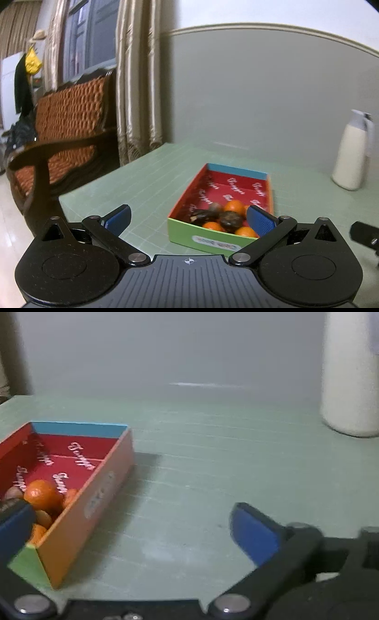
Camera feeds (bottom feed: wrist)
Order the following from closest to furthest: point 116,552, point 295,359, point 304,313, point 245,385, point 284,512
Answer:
point 116,552, point 284,512, point 304,313, point 295,359, point 245,385

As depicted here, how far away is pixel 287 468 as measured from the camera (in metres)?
0.43

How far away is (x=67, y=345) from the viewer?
2.364ft

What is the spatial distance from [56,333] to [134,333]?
0.696 ft

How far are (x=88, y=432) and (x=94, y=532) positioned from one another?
0.16 m

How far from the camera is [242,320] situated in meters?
0.58

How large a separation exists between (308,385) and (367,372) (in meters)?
0.18

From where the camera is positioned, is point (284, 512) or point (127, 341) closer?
point (284, 512)

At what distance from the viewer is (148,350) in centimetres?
66.9

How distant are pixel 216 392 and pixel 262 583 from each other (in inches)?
24.50

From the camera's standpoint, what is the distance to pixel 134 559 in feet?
1.04

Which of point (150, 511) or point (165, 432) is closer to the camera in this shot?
point (150, 511)

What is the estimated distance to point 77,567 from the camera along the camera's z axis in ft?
1.00

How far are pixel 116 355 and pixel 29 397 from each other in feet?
0.81

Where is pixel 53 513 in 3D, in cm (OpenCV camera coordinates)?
(-14.8, 5.5, 35.1)

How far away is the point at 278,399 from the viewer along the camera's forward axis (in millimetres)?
633

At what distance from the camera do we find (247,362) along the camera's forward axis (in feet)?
2.03

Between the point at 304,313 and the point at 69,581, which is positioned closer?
the point at 69,581

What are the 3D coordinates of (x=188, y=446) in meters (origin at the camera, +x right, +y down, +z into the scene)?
(-0.001, -0.030, 0.507)

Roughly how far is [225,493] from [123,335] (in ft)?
1.45

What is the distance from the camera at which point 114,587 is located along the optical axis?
11.25 inches

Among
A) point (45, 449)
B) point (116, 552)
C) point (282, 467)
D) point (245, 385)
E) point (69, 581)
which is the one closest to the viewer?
point (69, 581)

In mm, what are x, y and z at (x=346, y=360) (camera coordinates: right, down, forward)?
(233, -143, 440)
